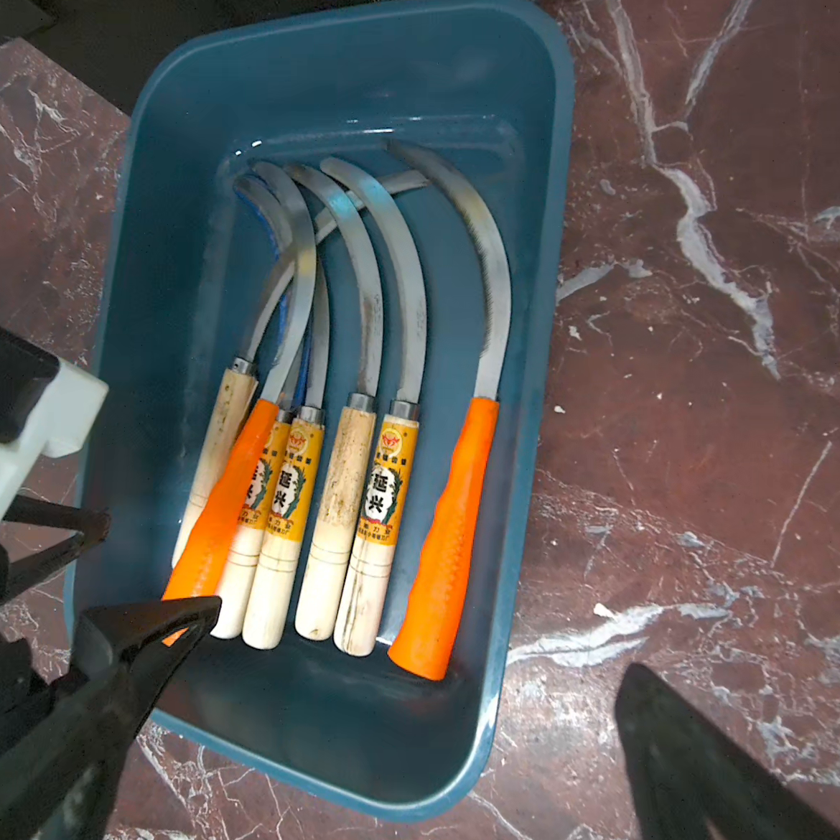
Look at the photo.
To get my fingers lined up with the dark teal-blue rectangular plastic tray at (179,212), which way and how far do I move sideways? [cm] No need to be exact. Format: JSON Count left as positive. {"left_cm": 13}
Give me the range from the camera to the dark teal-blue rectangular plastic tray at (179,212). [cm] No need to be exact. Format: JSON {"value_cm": 32}
